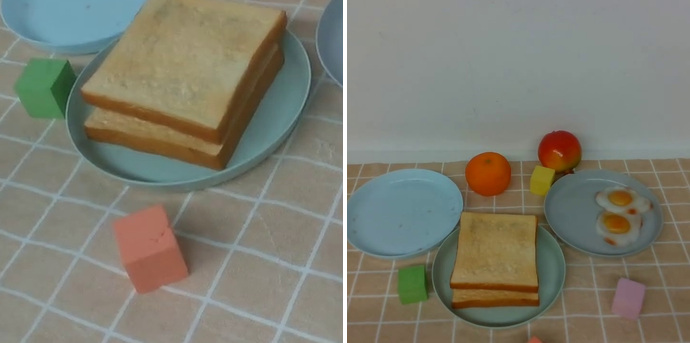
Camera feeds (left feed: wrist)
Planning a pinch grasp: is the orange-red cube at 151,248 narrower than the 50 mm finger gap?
yep
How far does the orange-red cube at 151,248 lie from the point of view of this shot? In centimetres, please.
42.6
